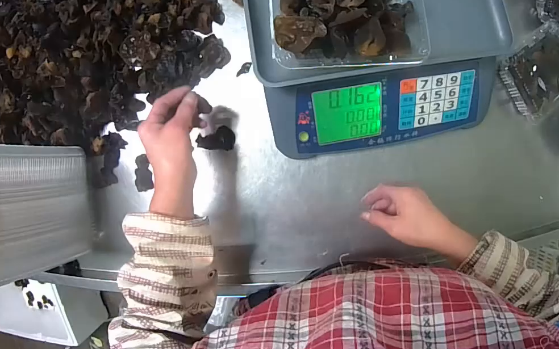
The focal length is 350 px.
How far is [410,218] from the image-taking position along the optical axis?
0.409m

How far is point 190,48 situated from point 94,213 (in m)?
0.314

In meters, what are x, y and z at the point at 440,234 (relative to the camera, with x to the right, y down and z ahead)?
(0.192, 0.078, 0.387)

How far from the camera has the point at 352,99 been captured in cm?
42.9

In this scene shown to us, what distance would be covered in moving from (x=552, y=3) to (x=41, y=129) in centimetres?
88.1

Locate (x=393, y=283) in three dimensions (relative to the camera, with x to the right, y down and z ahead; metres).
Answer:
(0.094, 0.094, 0.274)

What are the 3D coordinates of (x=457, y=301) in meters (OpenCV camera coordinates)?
(0.134, 0.103, 0.233)

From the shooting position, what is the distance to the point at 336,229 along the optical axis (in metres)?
0.519

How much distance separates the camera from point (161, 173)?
37.9cm

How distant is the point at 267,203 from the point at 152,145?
20.6cm

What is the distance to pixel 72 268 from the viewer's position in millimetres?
550

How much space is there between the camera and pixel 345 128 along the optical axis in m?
0.458

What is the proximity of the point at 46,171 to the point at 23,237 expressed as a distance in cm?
9.8

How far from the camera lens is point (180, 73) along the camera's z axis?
0.482m

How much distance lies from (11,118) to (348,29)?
539mm

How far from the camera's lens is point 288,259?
52.5cm

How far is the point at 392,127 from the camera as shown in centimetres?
45.9
